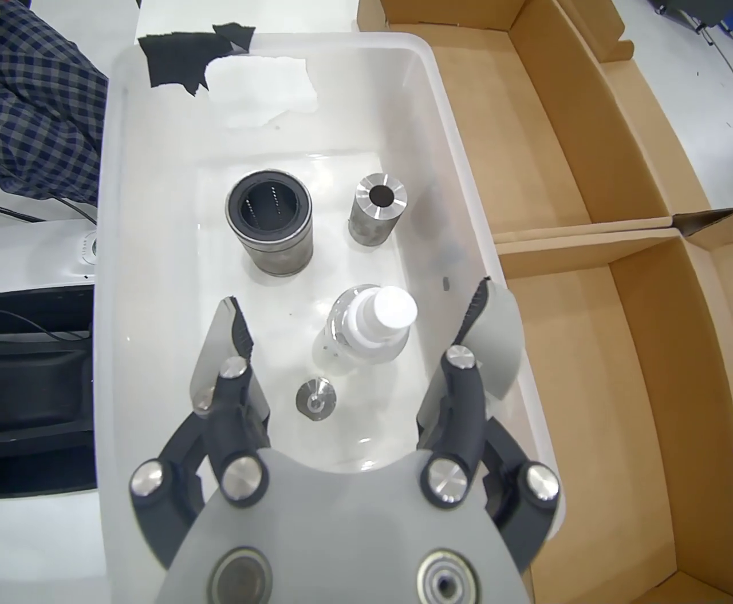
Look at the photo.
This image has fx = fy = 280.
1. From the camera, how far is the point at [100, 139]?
About 42.5 cm from the camera.
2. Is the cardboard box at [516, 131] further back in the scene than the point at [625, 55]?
No
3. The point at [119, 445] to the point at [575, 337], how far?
~32.8 cm
